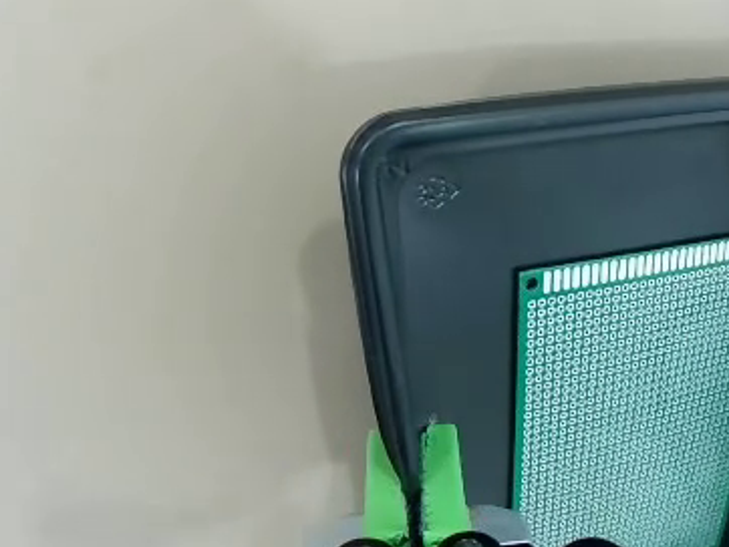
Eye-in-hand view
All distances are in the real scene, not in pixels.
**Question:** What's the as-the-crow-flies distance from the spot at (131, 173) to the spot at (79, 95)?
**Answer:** 1.9 centimeters

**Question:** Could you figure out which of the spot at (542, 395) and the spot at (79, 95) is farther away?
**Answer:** the spot at (542, 395)

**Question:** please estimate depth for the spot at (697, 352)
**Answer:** 16.4 centimeters

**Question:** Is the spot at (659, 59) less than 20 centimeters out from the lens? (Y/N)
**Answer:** Y

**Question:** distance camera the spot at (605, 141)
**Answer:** 14.1 centimeters

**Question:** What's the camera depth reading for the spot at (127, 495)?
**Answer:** 16.4 centimeters

